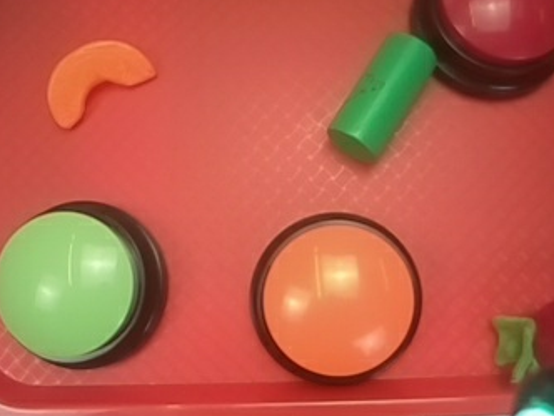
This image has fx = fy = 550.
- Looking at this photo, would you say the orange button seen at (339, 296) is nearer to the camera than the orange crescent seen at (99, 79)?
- Yes
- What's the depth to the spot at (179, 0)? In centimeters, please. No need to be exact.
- 32 centimeters
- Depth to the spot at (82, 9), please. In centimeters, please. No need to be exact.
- 33 centimeters
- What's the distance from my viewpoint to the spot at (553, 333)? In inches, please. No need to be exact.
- 10 inches
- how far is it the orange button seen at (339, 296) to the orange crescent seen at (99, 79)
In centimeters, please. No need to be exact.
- 18 centimeters
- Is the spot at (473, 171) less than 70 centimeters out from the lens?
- Yes
